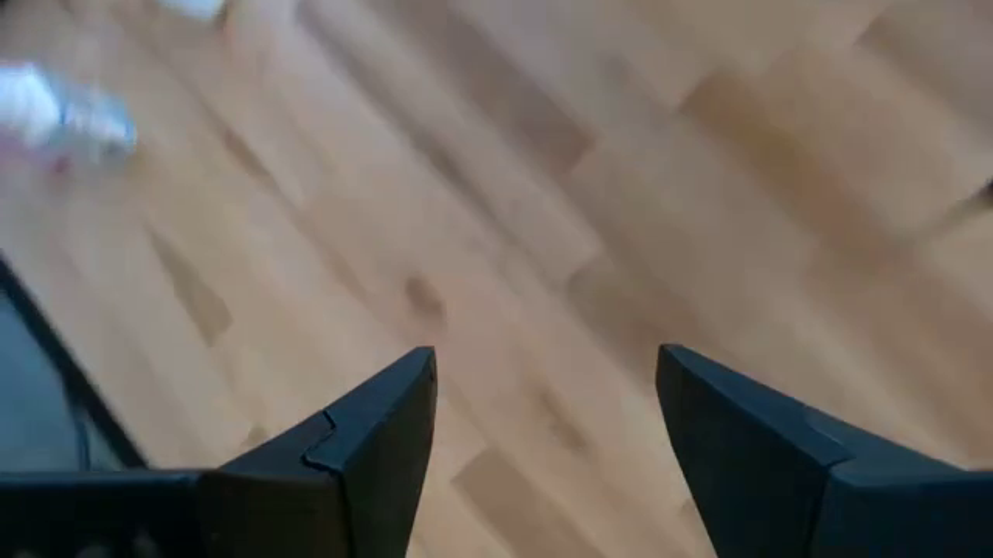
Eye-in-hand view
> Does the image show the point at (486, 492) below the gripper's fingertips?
yes
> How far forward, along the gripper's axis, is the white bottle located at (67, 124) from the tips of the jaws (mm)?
257
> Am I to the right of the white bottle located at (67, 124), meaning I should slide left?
yes
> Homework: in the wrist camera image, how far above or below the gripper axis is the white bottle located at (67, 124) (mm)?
up by 36
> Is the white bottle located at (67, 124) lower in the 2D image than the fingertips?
no
